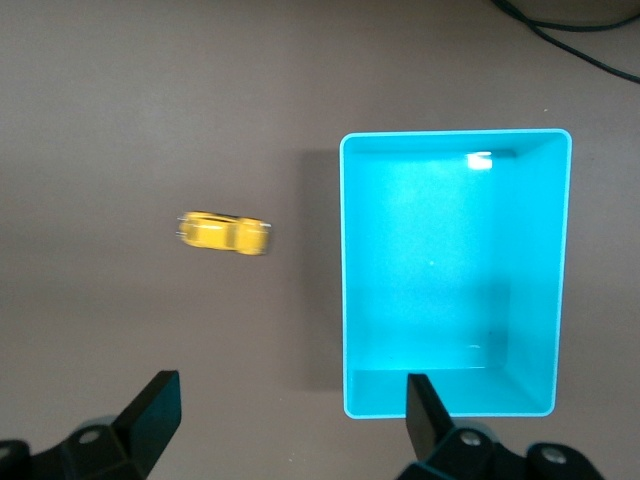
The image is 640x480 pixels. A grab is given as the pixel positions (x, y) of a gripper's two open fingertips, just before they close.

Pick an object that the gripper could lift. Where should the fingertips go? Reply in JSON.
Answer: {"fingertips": [[221, 254], [227, 208]]}

